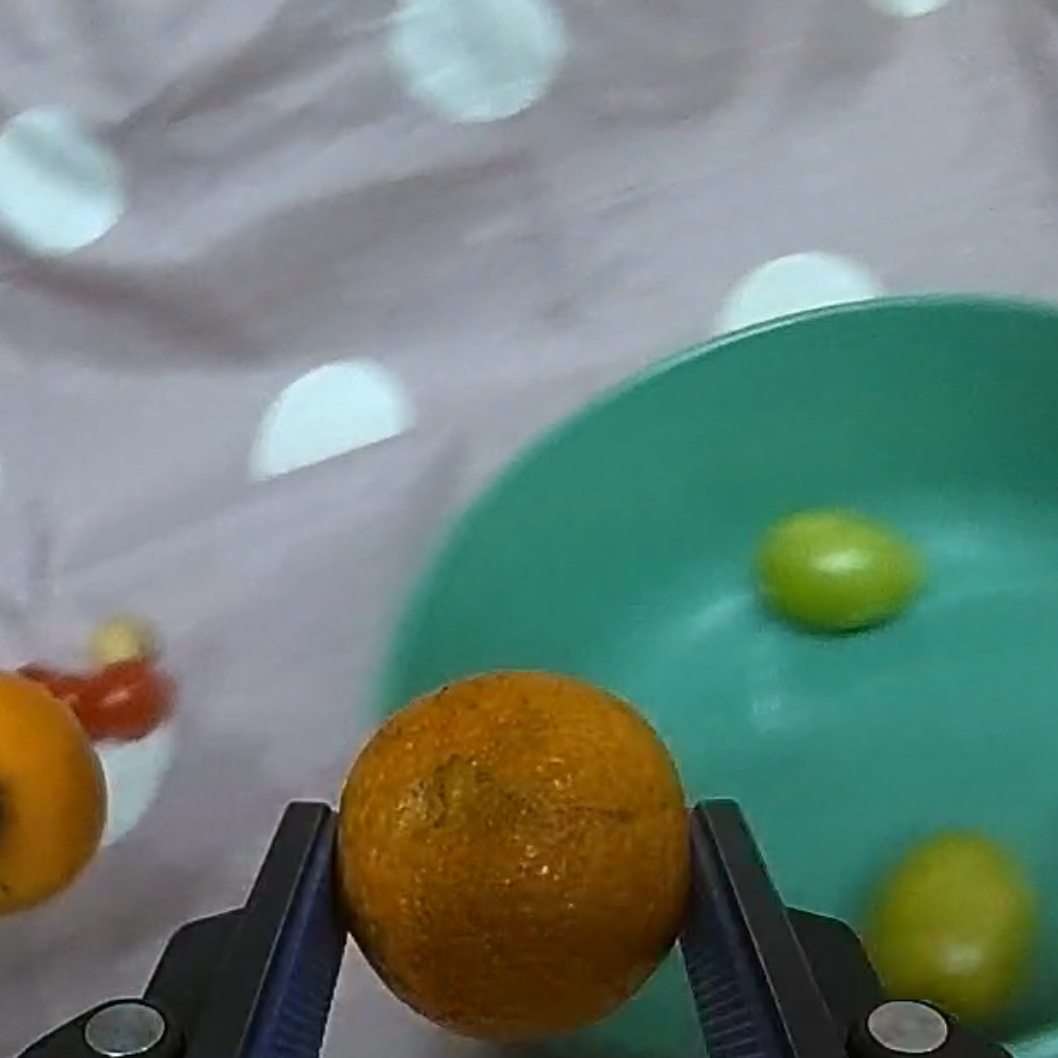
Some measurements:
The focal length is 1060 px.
**Which half of the photo could you skip when looking for the green fruit at (829, 568), right or left?**
left

**Is the green fruit at (829, 568) neither left of the centre nor in the exact middle of the photo?**
yes

